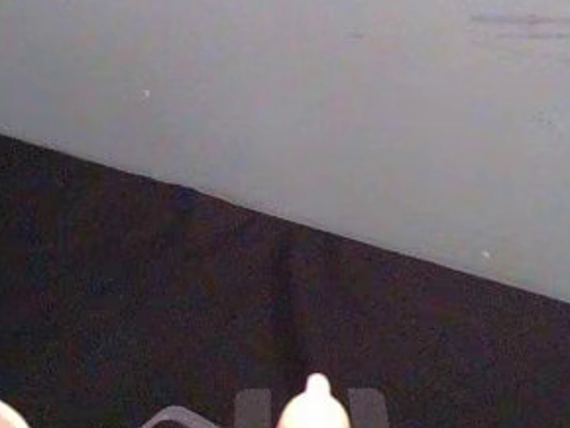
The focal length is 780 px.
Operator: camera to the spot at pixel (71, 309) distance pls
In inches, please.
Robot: 19.6
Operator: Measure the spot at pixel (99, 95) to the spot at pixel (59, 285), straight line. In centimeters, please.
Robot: 19.9
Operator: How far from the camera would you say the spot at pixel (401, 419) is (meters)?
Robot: 0.394
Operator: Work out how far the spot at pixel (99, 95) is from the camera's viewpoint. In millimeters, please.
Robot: 652
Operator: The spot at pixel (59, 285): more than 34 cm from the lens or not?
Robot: yes
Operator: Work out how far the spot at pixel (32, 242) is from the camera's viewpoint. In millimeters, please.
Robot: 572
